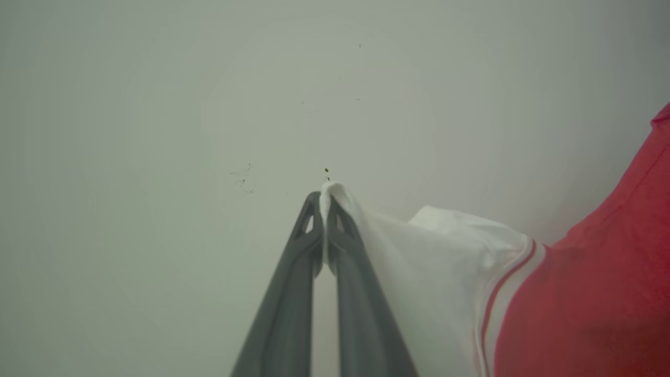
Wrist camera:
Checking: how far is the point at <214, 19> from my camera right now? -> 12.6 in
